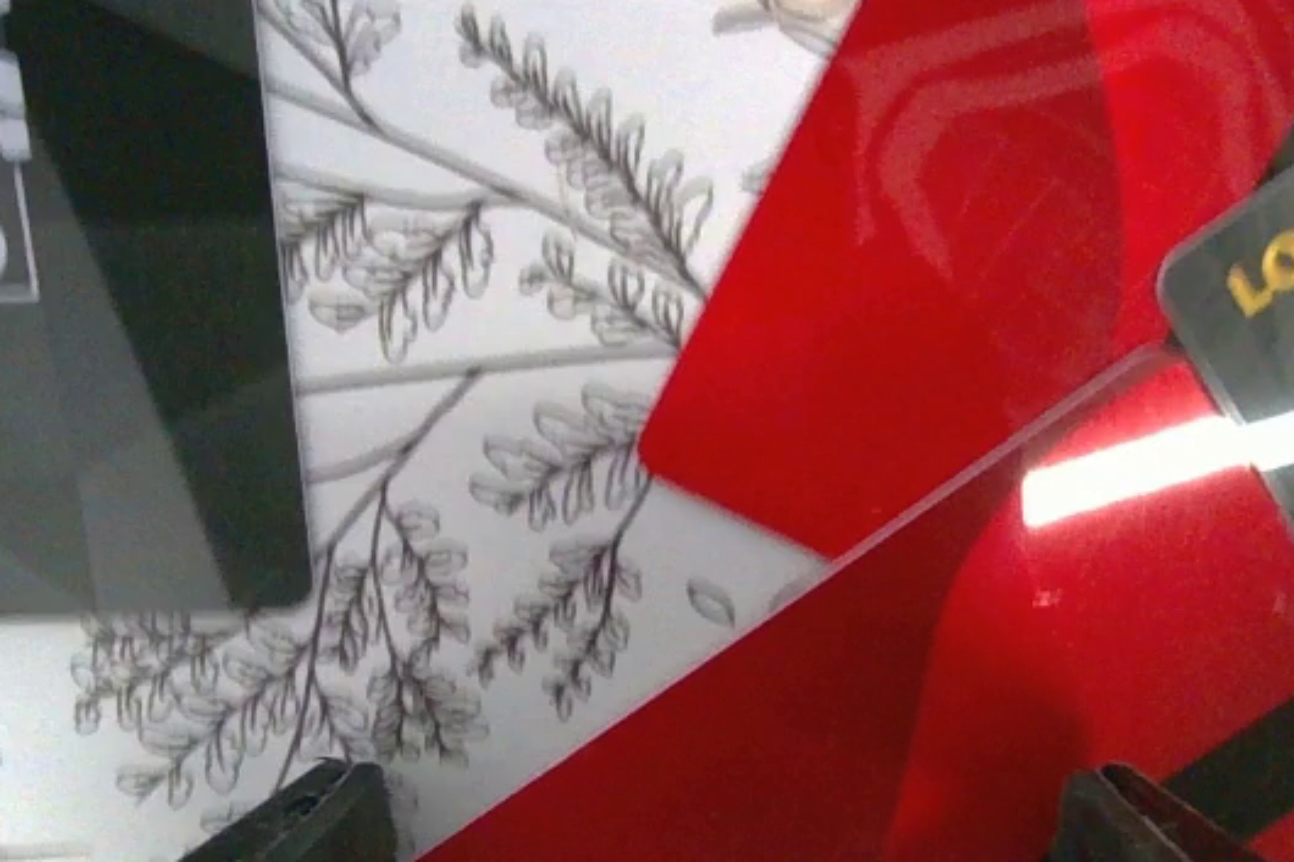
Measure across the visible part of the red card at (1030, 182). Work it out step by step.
Real size ≈ 3.2 cm
Edge pixels: (824, 78), (1166, 251)
Size in pixels = sqrt((1166 - 824)^2 + (251 - 78)^2) = 383 px
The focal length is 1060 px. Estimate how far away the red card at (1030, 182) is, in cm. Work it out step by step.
Distance = focal length * real size / size in pixels = 1060 * 3.2 / 383 = 8.9 cm
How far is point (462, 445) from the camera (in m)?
0.090
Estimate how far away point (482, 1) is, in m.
0.082
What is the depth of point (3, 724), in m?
0.094
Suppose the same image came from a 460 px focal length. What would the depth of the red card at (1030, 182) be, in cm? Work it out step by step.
Distance = focal length * real size / size in pixels = 460 * 3.2 / 383 = 3.8 cm
